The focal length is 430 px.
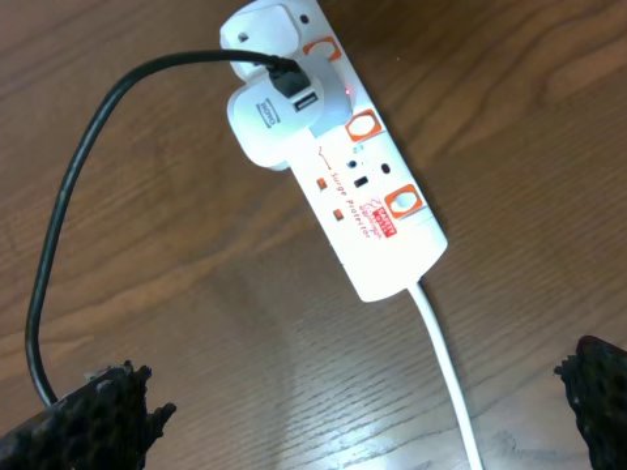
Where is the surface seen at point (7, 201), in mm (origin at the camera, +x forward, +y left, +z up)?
(338, 234, 26)

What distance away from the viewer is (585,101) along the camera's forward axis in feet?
0.854

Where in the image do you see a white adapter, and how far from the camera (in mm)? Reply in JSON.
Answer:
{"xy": [269, 111], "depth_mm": 235}

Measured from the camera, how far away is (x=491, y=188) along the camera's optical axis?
272mm

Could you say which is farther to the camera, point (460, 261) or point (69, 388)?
point (69, 388)

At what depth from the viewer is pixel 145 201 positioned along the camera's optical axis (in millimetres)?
317

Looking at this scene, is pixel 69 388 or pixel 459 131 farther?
pixel 69 388

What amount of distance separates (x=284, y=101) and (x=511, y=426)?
252 mm

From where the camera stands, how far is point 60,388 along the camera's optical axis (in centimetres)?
33.5

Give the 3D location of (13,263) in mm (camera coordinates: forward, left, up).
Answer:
(339, 230, -22)

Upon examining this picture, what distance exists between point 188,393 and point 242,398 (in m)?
0.041

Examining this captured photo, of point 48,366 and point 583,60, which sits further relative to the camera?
point 48,366

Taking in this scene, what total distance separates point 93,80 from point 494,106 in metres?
0.287

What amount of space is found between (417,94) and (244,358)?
0.219 metres

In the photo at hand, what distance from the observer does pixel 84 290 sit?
1.077ft

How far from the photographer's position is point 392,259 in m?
0.259

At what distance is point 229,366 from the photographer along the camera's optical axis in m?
0.308

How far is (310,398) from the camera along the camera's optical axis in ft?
0.977
